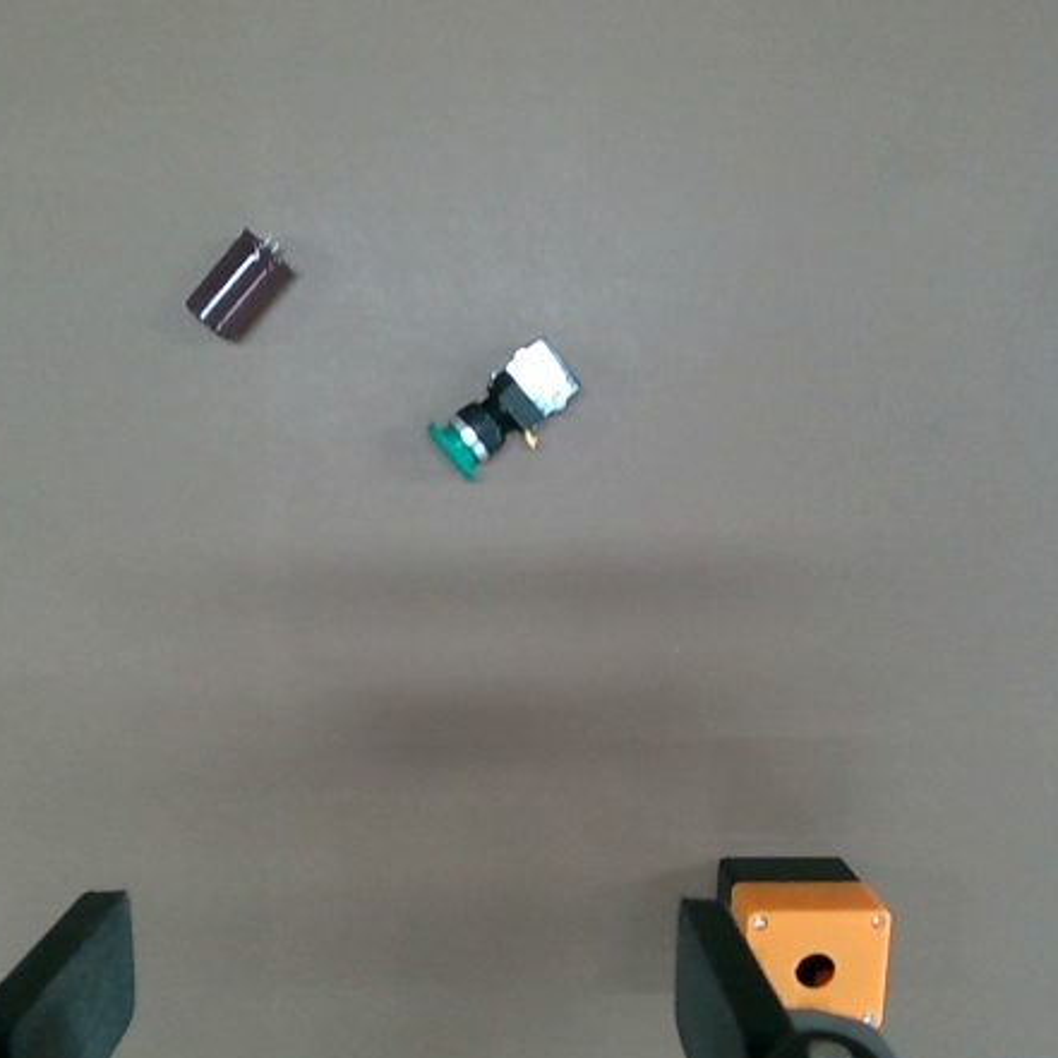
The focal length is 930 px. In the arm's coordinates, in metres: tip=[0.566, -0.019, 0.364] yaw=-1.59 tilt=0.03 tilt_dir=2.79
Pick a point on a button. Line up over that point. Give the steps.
Button: at (505, 409)
Spot straight below the gripper: (454, 592)
Offset right in the image ≈ 0.028 m
Offset up in the image ≈ 0.101 m
Image right, in the arm's axes = (cos(yaw), sin(yaw)) = (cos(-1.59), sin(-1.59)) = (-0.019, -1.000)
Image up, in the arm's axes = (-sin(yaw), cos(yaw)) = (1.000, -0.019)
Move = offset right * image right + offset up * image up = 0.028 * (-0.019, -1.000) + 0.101 * (1.000, -0.019) = (0.100, -0.030) m
Goal = tip + move = (0.566, -0.019) + (0.100, -0.030) = (0.666, -0.049) m
Distance to move = sqrt(0.100^2 + (-0.030)^2) = 0.104 m
Lined up before moving (within 0.02 m)? 0.104 >= 0.02, so no
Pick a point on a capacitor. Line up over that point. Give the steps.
Capacitor: at (241, 286)
Spot straight below the gripper: (454, 592)
Offset right in the image ≈ -0.106 m
Offset up in the image ≈ 0.165 m
Image right, in the arm's axes = (cos(yaw), sin(yaw)) = (cos(-1.59), sin(-1.59)) = (-0.019, -1.000)
Image up, in the arm's axes = (-sin(yaw), cos(yaw)) = (1.000, -0.019)
Move = offset right * image right + offset up * image up = -0.106 * (-0.019, -1.000) + 0.165 * (1.000, -0.019) = (0.167, 0.103) m
Goal = tip + move = (0.566, -0.019) + (0.167, 0.103) = (0.733, 0.084) m
Distance to move = sqrt(0.167^2 + 0.103^2) = 0.196 m
Lined up before moving (within 0.02 m)? 0.196 >= 0.02, so no
